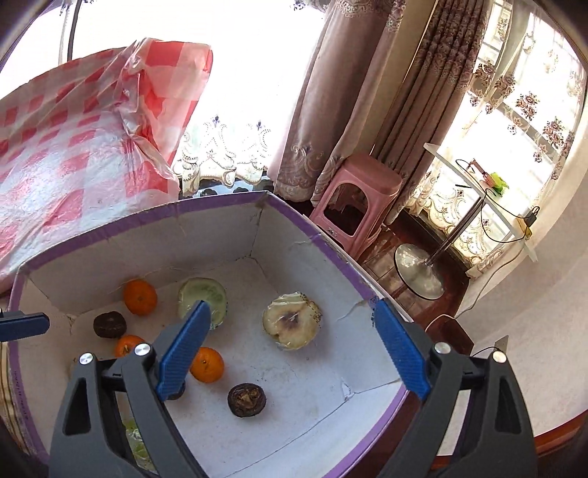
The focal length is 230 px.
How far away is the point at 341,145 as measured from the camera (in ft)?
2.899

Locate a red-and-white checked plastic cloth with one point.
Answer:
(74, 136)

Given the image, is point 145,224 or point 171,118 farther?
point 171,118

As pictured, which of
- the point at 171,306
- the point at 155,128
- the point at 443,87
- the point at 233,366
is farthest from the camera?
the point at 443,87

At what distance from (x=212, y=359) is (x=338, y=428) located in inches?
5.43

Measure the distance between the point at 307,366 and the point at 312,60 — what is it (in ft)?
3.212

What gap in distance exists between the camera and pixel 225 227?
0.248 meters

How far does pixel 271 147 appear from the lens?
3.445 feet

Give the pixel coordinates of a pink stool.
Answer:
[360, 199]

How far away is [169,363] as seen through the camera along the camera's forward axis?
64 millimetres

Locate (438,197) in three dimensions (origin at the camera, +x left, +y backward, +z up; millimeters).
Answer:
(-1011, -1322, 314)

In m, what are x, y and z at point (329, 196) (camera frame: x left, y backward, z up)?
(-0.174, -1.066, 0.218)

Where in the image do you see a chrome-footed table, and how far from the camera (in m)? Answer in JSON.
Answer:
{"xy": [419, 272], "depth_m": 1.248}

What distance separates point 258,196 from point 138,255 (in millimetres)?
146

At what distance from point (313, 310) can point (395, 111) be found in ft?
4.214

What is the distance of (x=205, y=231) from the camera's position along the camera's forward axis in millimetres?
236

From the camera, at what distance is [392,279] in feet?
3.902

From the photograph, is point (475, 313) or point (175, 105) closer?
point (175, 105)

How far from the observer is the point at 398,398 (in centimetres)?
12.6

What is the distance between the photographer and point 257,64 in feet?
2.242
